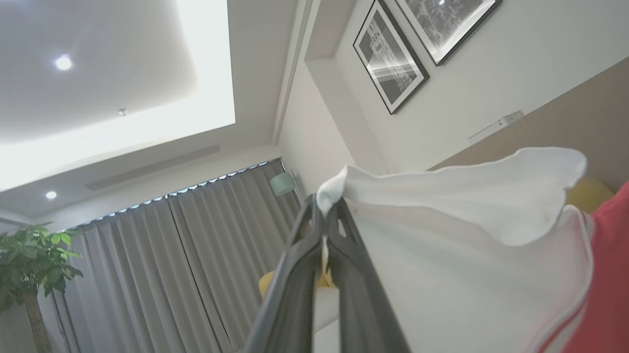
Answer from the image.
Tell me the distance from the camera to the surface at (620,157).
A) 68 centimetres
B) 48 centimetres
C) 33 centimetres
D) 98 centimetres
A
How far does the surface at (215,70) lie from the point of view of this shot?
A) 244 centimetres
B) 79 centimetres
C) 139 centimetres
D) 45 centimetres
A
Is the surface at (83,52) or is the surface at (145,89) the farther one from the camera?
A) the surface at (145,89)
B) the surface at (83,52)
A
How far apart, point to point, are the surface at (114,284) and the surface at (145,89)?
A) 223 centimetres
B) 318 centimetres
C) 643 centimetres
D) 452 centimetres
A
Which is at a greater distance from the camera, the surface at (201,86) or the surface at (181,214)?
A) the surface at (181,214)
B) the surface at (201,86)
A
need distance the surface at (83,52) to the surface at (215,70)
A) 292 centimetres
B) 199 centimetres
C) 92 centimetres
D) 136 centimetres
C
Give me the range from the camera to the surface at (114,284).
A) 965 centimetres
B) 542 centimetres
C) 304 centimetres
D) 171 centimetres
C
